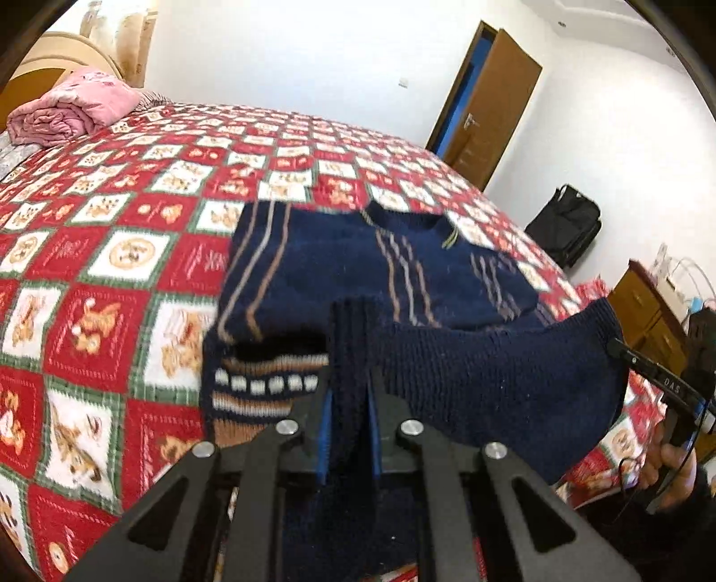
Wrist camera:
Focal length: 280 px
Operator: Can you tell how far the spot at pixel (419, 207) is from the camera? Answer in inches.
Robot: ~20.3 in
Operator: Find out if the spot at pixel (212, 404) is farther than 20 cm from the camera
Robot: Nope
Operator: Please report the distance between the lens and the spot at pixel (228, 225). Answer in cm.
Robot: ~29.1 cm
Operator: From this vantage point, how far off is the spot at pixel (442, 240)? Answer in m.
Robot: ~0.382 m
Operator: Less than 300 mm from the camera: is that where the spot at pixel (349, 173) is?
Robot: Nope
